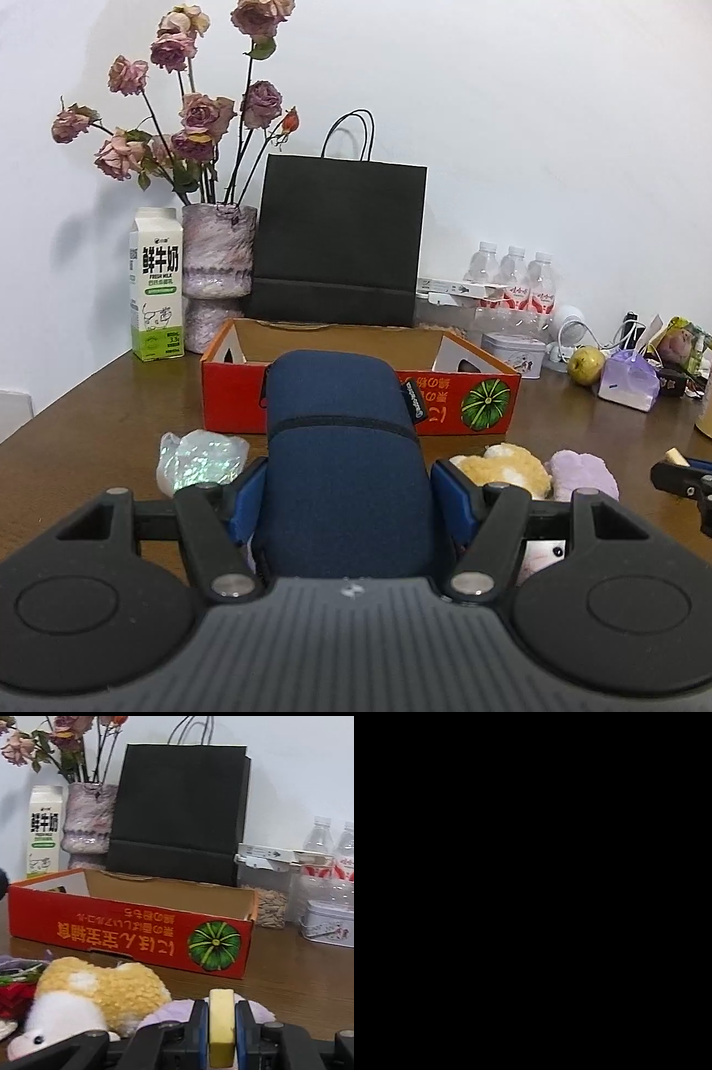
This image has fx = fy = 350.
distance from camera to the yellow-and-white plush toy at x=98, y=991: 9.1 inches
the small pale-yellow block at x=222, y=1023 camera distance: 4.4 inches
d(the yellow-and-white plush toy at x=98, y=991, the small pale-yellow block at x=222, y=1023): 5.5 inches
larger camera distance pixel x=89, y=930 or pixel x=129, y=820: pixel x=129, y=820
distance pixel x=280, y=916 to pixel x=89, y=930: 14.3 inches
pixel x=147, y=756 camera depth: 26.1 inches
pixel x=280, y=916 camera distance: 24.7 inches
